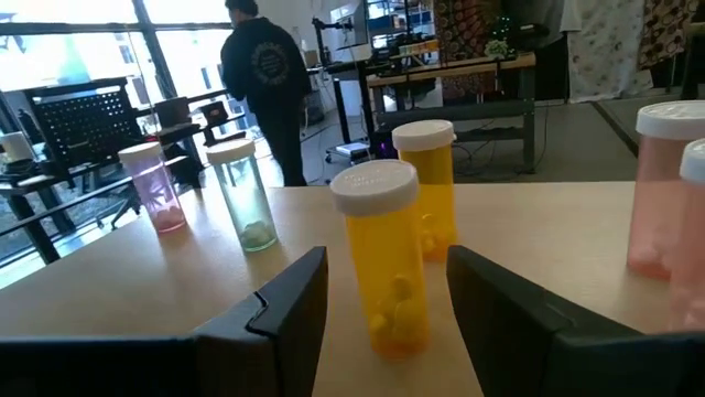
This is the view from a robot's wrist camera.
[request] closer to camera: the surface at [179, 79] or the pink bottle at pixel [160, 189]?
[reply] the pink bottle at pixel [160, 189]
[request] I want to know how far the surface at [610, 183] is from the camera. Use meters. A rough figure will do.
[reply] ~0.2 metres
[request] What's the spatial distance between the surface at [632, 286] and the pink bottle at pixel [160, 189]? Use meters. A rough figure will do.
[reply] ~0.3 metres
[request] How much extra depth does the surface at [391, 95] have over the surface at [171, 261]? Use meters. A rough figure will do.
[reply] ~3.2 metres
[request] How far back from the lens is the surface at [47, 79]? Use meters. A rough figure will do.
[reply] ~3.0 metres
